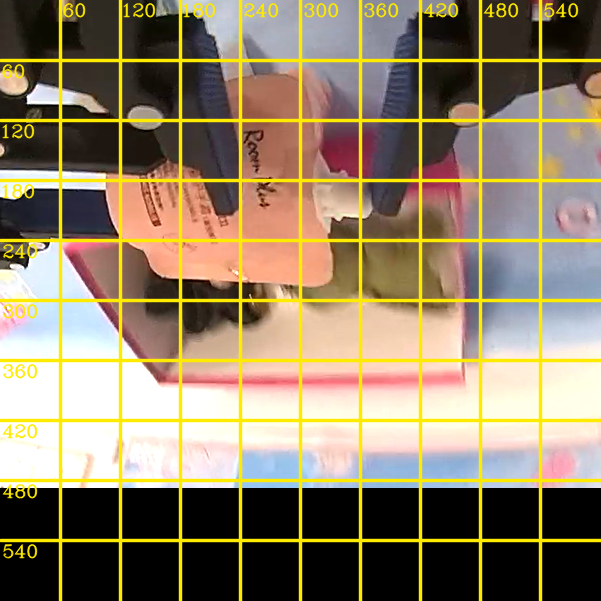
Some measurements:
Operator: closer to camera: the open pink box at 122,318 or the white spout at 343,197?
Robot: white spout
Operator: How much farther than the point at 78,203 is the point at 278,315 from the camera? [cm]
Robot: 29.7
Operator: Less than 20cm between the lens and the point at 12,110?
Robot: yes
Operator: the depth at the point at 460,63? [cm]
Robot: 7.4
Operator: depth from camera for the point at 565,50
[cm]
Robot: 6.6
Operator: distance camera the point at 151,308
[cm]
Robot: 37.8
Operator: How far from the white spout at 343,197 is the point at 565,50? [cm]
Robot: 7.6
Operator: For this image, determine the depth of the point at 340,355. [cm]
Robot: 38.8
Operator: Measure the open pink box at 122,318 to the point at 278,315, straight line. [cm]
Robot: 15.2
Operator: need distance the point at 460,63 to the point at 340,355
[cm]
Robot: 34.0
